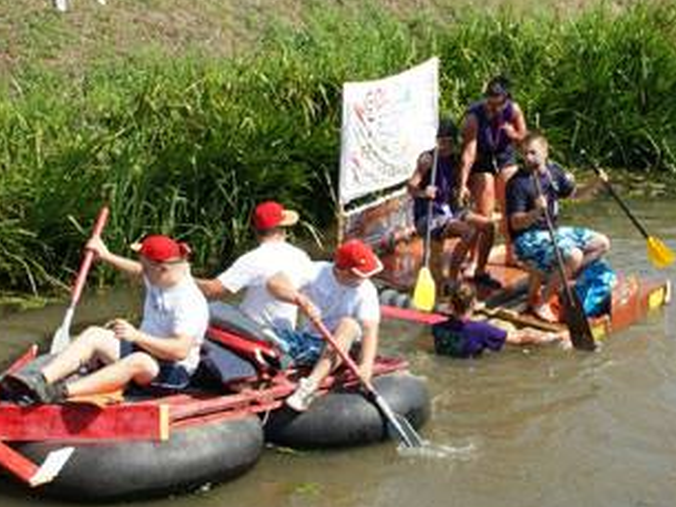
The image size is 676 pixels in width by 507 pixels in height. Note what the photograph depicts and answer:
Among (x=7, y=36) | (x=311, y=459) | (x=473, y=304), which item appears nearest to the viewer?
(x=311, y=459)

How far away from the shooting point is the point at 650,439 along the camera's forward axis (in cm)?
1081

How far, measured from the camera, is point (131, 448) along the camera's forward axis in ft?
31.2

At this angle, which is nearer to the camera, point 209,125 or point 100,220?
point 100,220

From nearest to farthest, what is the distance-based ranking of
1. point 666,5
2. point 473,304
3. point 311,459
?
point 311,459 → point 473,304 → point 666,5

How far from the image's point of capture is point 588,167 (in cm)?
1828

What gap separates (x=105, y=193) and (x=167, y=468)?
4367 millimetres

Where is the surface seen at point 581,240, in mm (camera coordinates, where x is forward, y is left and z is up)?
(12917, -2099, 116)

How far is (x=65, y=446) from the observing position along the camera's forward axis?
9482mm

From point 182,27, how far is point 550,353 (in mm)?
8802

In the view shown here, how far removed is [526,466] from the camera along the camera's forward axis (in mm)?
10427

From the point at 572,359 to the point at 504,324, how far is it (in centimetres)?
70

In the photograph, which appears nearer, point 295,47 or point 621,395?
point 621,395

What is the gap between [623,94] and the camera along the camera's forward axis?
1851 cm

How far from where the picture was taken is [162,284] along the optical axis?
995 cm

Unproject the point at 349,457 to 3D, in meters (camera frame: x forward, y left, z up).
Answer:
(10.47, -0.08, -1.40)

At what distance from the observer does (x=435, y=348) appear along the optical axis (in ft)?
41.5

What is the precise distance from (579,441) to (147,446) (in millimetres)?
3181

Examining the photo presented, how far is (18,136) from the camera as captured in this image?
46.6ft

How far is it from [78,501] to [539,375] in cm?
422

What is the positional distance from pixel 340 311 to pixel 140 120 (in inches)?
190

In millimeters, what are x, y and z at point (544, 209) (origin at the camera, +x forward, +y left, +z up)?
(12764, -1755, 379)

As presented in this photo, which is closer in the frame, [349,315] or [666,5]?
[349,315]
